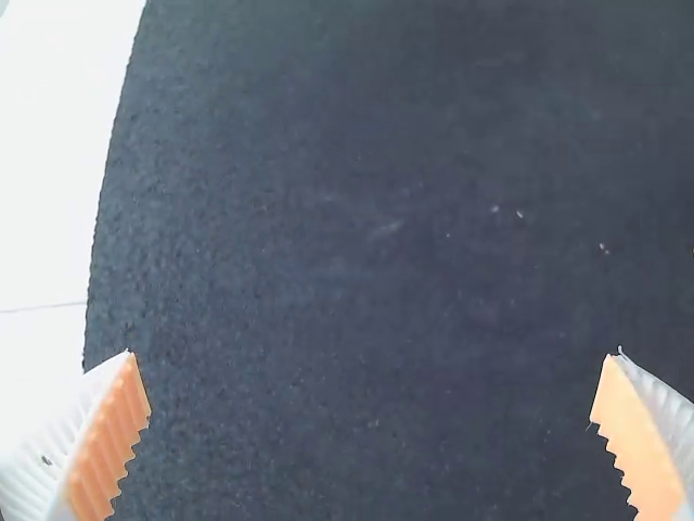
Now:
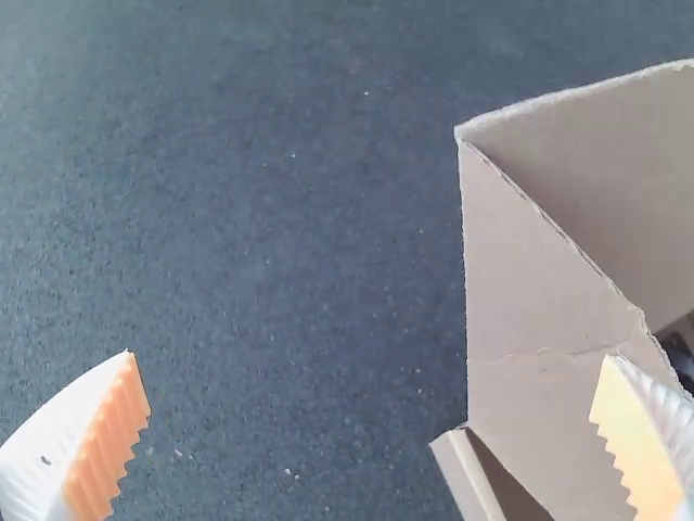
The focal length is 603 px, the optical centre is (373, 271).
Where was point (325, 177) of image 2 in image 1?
[639, 73]
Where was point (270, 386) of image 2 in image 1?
[597, 186]
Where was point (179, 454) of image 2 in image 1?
[519, 215]
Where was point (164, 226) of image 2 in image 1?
[524, 65]
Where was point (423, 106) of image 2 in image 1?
out of view
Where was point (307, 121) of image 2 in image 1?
[626, 37]
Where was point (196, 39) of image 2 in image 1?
out of view
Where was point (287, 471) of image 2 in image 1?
[601, 246]
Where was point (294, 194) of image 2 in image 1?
[619, 76]
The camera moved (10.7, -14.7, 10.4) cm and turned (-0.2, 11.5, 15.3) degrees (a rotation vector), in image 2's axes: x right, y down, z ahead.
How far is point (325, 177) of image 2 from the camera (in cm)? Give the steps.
In image 1: (639, 73)
Lens distortion: too large to triangulate
Estimated depth ≈ 34.1 cm
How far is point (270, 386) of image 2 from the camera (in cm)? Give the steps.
In image 1: (597, 186)
Lens distortion: too large to triangulate
Estimated depth ≈ 30.0 cm
